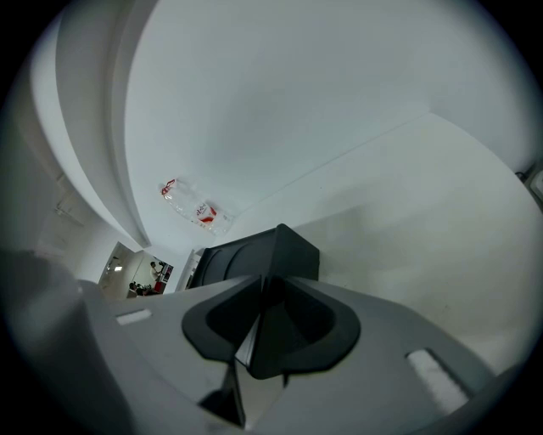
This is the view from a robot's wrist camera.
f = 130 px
I need to know which is nearer the camera, pixel (x=284, y=110) or pixel (x=372, y=214). Pixel (x=372, y=214) is the nearer one.
How far is pixel (x=204, y=144) from me, looking through this camera? I'd estimate 11.1 inches.
From pixel (x=372, y=214), how far is pixel (x=218, y=152)? Close to 13.7 inches.
I need to know: is pixel (x=218, y=152) over 5 inches from the camera? True or false? True.
How far does pixel (x=199, y=239) lie from the point of view of this shot? Close to 30.3 inches.
What distance is pixel (x=316, y=275) from the camera at? It's 5.6 inches away.
